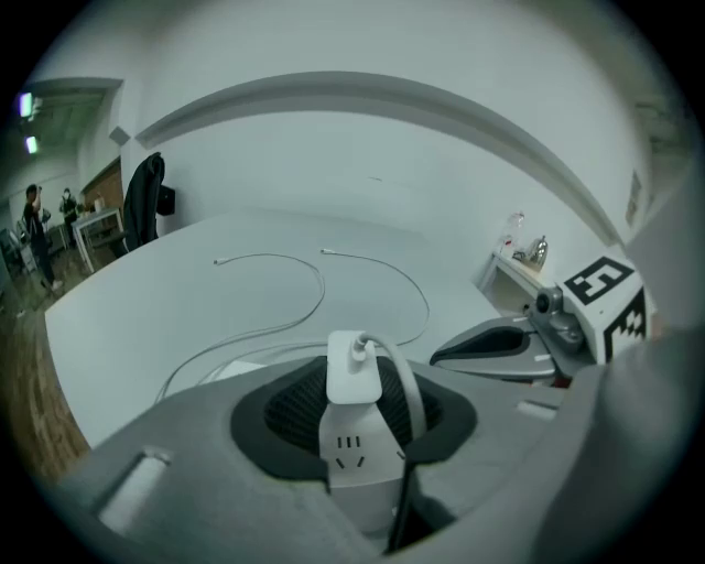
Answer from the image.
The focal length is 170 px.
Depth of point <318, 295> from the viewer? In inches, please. About 10.8 in.
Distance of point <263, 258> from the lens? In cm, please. About 35.7 cm.
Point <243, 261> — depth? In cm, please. About 33.1 cm.
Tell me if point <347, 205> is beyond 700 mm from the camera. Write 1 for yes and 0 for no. 1
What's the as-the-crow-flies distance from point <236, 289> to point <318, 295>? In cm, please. About 14.4 cm.
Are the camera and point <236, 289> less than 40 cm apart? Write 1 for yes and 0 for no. 1
